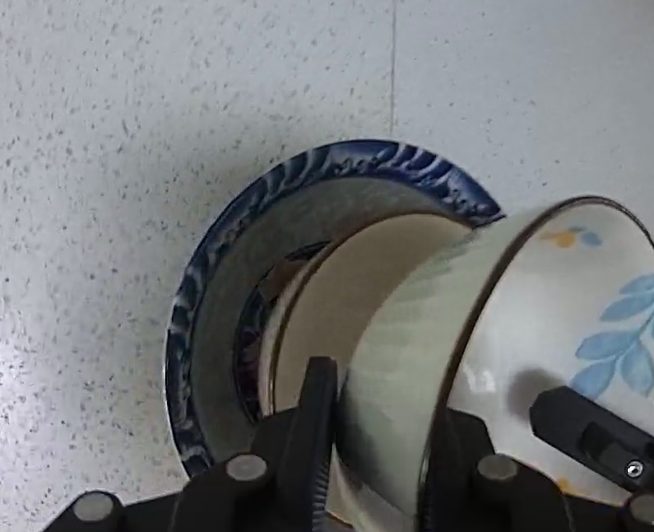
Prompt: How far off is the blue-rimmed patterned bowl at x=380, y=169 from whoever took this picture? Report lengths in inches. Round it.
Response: 7 in.

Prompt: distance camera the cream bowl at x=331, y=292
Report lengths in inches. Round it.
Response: 5 in.

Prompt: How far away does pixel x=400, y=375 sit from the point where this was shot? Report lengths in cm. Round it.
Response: 9 cm.

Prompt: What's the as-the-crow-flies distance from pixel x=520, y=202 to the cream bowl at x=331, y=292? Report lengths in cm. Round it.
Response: 19 cm.

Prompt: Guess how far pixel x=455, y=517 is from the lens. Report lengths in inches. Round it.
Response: 3 in.

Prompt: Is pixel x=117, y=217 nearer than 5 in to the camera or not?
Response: No.

